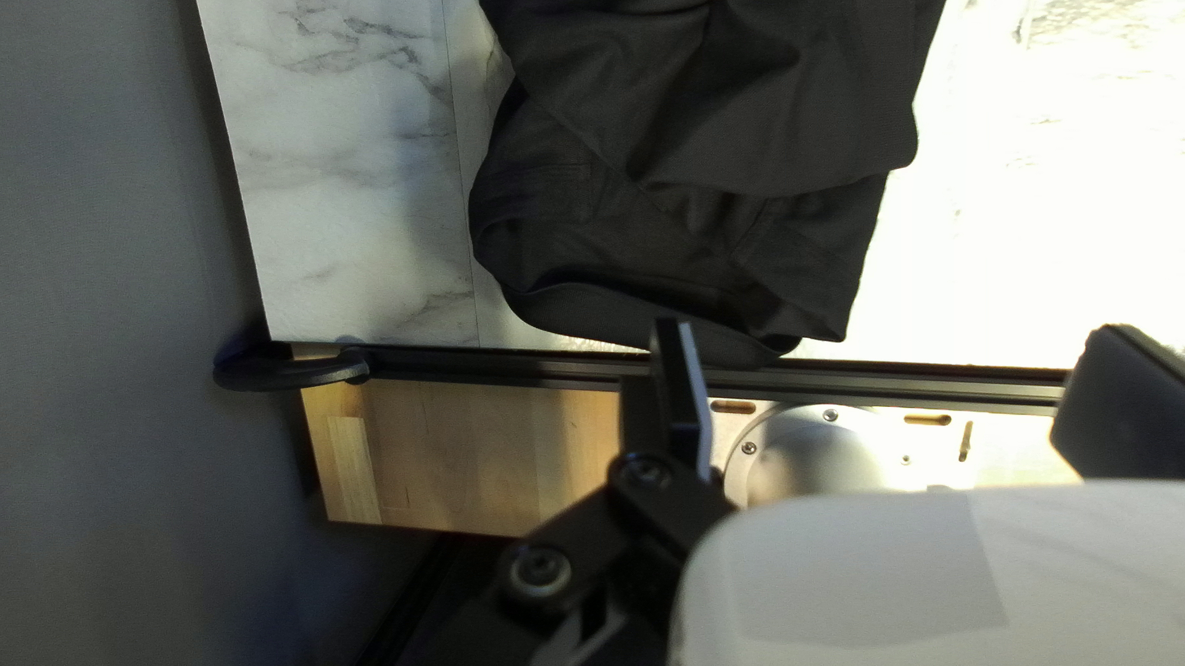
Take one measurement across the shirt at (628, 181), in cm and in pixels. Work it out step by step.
Actual span ~ 21.4 cm
Edges: (475, 181), (885, 181)
Apparent span = 885 - 475 = 410 px
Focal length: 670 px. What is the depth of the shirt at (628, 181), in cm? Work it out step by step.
Distance from the camera = focal length * actual span / apparent span = 670 * 21.4 / 410 = 35.0 cm
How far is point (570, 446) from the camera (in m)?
0.477
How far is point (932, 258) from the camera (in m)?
0.377
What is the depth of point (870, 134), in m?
0.333
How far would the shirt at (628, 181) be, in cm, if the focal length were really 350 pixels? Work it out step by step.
Distance from the camera = focal length * actual span / apparent span = 350 * 21.4 / 410 = 18.3 cm
